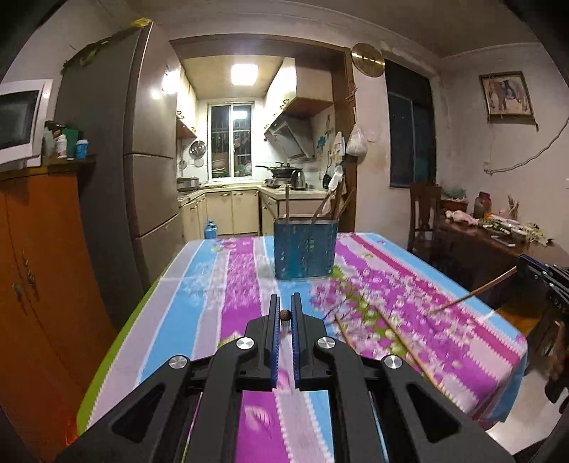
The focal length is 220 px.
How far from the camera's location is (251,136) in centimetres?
349.2

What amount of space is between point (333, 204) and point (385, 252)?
112.1 cm

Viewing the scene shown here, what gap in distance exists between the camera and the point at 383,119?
1554 mm

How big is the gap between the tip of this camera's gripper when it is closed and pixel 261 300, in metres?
0.327

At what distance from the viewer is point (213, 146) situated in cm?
337.1

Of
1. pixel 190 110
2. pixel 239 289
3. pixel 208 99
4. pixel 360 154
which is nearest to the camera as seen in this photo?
pixel 239 289

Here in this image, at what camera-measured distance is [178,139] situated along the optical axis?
298.1 cm

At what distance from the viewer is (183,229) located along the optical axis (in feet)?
5.726

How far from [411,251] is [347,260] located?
1.700 metres

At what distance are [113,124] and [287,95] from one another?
171.4 centimetres

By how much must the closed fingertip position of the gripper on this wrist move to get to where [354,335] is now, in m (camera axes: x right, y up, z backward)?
(0.119, -0.122, -0.205)

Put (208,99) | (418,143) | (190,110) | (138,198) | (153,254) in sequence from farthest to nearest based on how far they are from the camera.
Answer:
(208,99), (190,110), (418,143), (153,254), (138,198)

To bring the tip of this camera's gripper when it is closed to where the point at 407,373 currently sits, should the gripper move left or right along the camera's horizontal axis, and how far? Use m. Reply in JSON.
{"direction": "right", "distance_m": 0.042}

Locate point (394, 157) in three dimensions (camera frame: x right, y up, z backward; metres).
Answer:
(1.022, 0.790, -1.737)

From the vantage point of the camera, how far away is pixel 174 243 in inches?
46.90

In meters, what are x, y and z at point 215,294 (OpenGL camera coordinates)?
(-0.151, -0.115, -0.461)

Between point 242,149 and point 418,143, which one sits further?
point 242,149

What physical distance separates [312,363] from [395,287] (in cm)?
48.5

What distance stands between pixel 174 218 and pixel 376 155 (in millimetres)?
1624

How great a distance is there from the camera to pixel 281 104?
81.07 inches

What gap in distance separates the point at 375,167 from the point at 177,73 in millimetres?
1673

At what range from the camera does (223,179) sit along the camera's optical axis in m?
3.578

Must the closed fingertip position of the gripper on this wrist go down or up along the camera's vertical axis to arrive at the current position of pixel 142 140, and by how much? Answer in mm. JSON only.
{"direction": "up", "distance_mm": 484}

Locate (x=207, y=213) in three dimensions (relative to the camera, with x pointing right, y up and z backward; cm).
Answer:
(-115.4, 44.5, -315.6)

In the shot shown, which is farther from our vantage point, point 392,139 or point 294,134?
point 294,134

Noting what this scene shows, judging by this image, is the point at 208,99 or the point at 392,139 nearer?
the point at 392,139

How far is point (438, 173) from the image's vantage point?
1976 mm
